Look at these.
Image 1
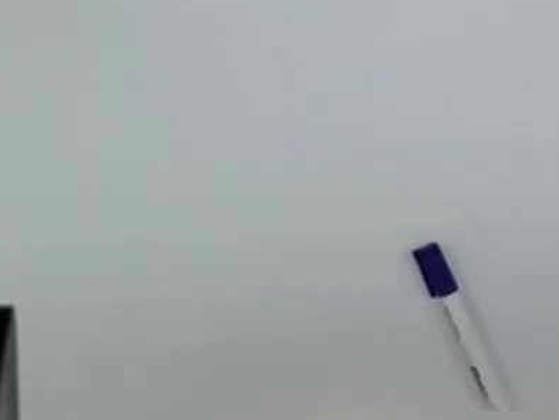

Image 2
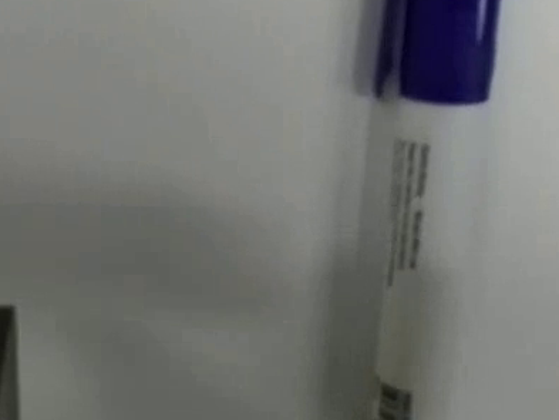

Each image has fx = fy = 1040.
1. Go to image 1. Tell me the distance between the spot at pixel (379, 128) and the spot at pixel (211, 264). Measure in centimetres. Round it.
16
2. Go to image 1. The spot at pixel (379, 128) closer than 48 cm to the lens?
No
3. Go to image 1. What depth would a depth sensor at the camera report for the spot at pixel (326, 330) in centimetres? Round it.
79
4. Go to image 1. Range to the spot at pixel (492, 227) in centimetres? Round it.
77
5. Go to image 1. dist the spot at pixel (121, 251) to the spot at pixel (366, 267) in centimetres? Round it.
18
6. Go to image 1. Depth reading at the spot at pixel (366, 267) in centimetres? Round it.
78
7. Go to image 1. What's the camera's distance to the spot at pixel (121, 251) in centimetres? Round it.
79
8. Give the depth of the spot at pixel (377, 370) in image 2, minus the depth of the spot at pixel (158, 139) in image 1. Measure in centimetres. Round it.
-56
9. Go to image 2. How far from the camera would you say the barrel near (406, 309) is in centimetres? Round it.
20
